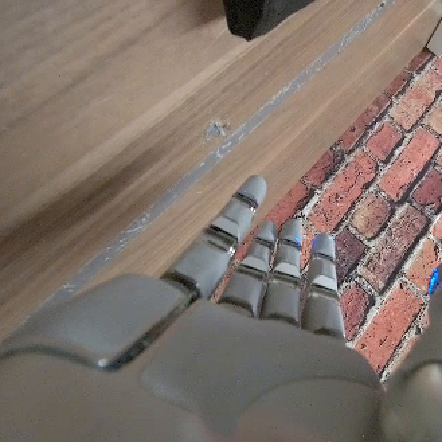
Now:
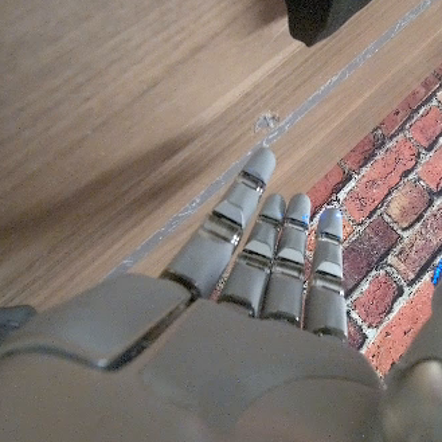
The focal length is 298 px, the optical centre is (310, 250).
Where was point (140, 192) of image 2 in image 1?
[76, 203]
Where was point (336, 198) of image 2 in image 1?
[301, 214]
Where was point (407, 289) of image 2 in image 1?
[379, 298]
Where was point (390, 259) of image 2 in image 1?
[359, 270]
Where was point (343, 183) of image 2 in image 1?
[306, 199]
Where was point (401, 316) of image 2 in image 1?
[375, 326]
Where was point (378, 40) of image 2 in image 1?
[325, 54]
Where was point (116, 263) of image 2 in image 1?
[54, 288]
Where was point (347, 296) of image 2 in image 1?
hidden
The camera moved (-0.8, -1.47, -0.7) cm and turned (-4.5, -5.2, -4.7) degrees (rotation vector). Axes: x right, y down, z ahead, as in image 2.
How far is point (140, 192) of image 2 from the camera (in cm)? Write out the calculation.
Match in image 1: (76, 203)
Lens distortion: small
Without the rotation = (76, 203) rotated by (4.5, 5.2, 4.7) degrees = (119, 165)
Parallax in y = 165 - 192 = -27 px
Pixels from centre = 165 - 250 = -85 px
Depth = (focal length * move down - pixels from centre * move ahead) / parallax = (298 * (-1.47) - (-85) * (-0.7)) / (-27) = (-438.06 - 59.5) / (-27) = -497.56 / (-27) = 18.4 cm
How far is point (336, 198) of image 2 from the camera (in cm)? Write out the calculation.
Match in image 1: (301, 214)
Lens distortion: small
Without the rotation = (301, 214) rotated by (4.5, 5.2, 4.7) degrees = (332, 190)
Parallax in y = 190 - 198 = -8 px, too small to triangulate
Estimated depth: about 54.7 cm
